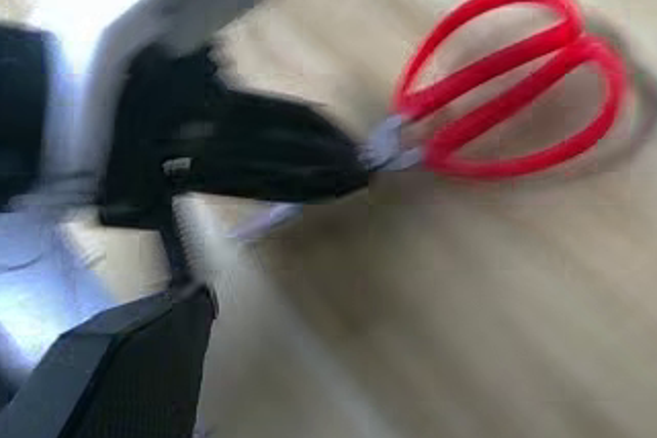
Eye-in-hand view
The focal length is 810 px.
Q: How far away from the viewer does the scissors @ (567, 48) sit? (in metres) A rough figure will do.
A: 0.32 m.
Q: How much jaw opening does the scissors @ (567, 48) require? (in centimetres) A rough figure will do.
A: 9 cm.
